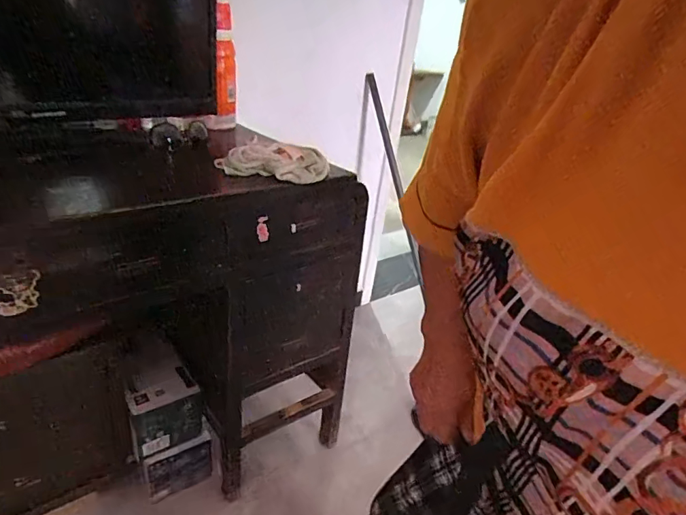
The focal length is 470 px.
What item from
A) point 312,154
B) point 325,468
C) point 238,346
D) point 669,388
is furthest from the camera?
point 325,468

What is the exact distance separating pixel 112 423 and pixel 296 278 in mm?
546

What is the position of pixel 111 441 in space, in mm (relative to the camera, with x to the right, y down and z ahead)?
(-542, 432, 1045)

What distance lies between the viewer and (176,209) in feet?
2.574

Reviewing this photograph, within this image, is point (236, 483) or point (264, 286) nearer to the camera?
point (264, 286)

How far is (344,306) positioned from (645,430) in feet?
3.212

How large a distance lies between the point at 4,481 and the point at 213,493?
48.5 cm

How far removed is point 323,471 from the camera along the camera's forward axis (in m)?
1.353

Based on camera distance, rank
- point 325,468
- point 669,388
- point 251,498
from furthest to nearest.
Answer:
point 325,468
point 251,498
point 669,388

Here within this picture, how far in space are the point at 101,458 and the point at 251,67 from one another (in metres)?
1.112

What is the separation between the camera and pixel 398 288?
235.1cm

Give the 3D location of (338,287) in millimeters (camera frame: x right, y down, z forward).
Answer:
(-12, 73, 1124)

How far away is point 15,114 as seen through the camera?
32.96 inches

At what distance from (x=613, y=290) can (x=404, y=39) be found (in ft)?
5.208

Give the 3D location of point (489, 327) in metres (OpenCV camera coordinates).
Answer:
(0.080, 0.039, 0.259)

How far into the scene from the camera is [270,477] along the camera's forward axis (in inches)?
50.36

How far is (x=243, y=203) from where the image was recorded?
33.76 inches

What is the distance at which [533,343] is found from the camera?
9.25 inches

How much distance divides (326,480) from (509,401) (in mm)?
1213

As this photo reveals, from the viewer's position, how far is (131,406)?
3.361ft

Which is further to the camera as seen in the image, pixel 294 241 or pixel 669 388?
pixel 294 241

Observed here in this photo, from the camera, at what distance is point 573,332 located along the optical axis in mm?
216

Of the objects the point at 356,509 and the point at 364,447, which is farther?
the point at 364,447
